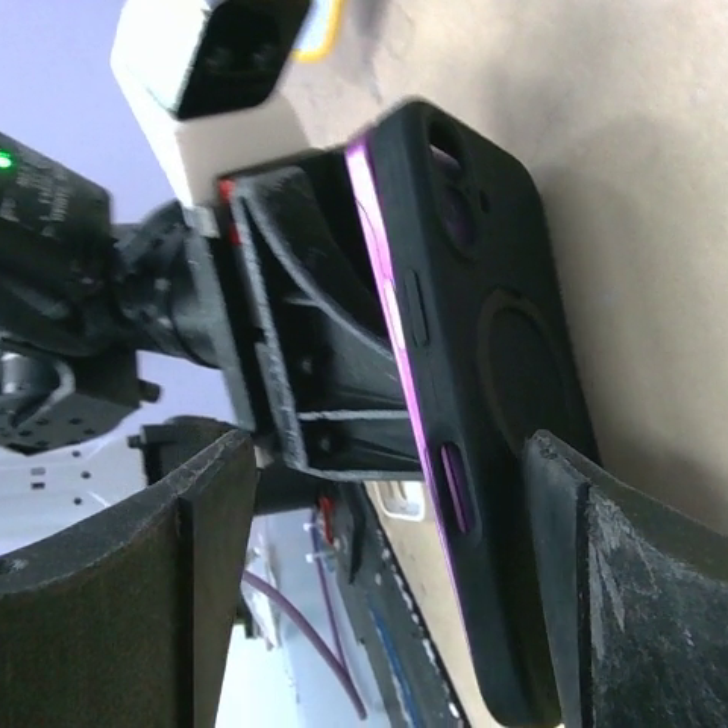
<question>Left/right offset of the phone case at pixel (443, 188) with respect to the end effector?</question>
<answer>Right: 13 millimeters.</answer>
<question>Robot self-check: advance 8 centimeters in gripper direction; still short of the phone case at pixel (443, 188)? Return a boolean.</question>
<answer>False</answer>
